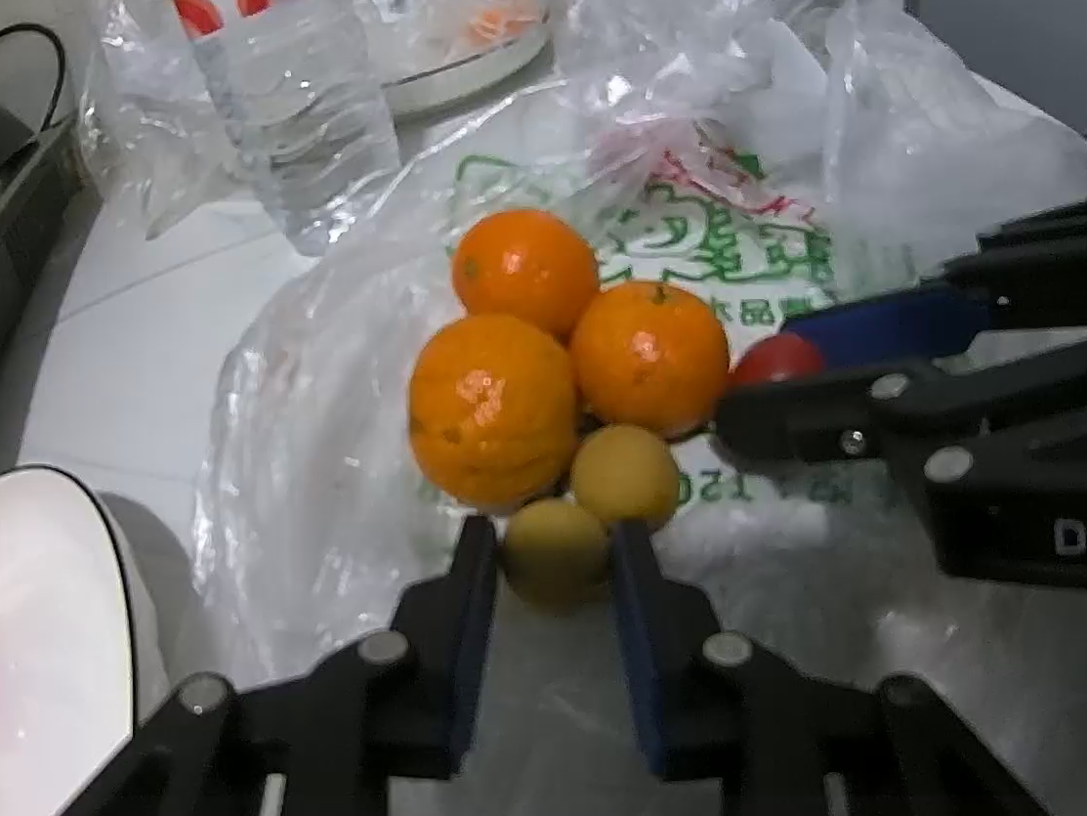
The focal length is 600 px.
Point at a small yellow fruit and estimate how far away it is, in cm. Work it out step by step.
Position in the image: (621, 472)
Endpoints: (572, 468), (679, 483)
Apparent size = sqrt((679 - 572)^2 + (483 - 468)^2) = 108 px
Real size ≈ 2.4 cm
Depth = focal length * real size / apparent size = 600 * 2.4 / 108 = 13.3 cm
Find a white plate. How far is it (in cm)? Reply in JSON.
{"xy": [73, 658], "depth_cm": 12.5}
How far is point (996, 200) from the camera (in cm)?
17.4
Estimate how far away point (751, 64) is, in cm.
15.9
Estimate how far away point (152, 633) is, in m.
0.113
